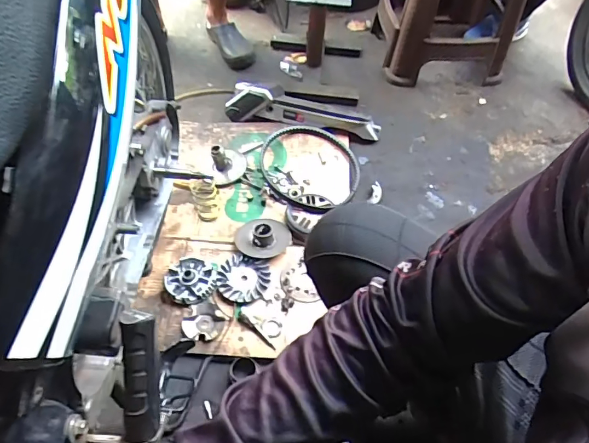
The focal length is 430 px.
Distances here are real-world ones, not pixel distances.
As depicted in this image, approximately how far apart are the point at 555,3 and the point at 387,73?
66.4cm

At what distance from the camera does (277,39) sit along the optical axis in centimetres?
136.6

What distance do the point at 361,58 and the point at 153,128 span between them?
837mm

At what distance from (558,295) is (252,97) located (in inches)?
38.79

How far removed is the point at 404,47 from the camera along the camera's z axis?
3.914 ft

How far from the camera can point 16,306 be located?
0.24 metres

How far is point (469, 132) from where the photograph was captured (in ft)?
3.88

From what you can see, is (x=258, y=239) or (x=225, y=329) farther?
(x=258, y=239)

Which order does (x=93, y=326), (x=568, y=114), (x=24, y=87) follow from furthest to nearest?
(x=568, y=114), (x=93, y=326), (x=24, y=87)

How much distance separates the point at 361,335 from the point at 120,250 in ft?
1.45

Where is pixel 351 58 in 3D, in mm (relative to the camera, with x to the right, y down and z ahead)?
(170, -488, 1306)

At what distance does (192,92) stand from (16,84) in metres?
1.06

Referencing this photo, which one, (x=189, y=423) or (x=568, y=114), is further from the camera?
(x=568, y=114)

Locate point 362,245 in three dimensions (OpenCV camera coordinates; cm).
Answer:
(7.3, 2.6, 47.1)

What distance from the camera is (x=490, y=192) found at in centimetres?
106.9

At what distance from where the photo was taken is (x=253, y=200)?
39.61 inches

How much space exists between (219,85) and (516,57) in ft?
3.00

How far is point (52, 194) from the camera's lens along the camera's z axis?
250 millimetres

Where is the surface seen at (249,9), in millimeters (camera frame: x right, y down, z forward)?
(-147, -688, 1409)

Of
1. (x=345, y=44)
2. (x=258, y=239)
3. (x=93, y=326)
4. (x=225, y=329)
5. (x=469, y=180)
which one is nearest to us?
(x=93, y=326)

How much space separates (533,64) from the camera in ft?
4.36

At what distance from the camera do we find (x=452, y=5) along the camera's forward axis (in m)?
1.36
